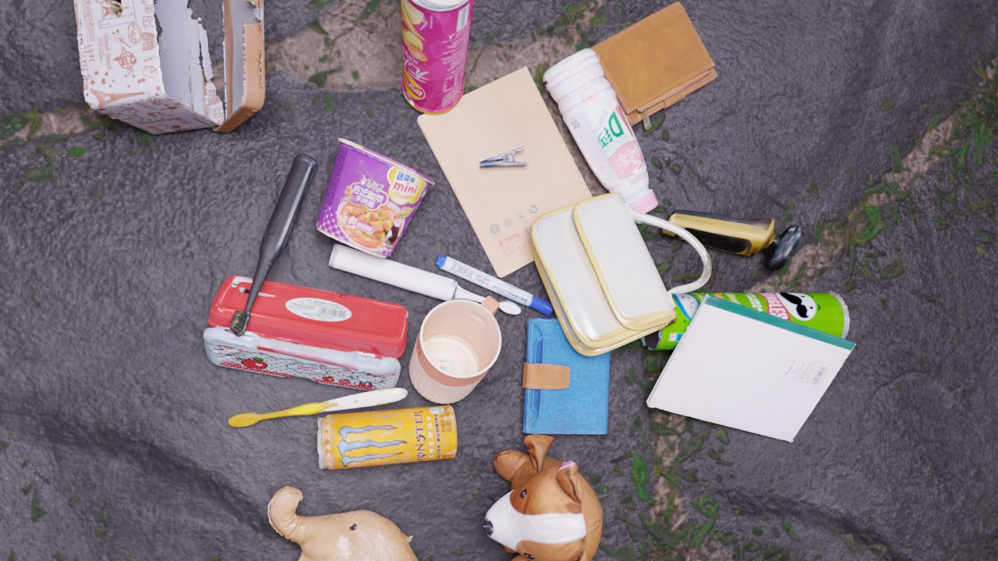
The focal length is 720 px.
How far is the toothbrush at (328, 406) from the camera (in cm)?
76.7
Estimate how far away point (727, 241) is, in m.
0.828
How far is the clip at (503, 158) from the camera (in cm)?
81.6
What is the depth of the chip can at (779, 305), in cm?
84.7
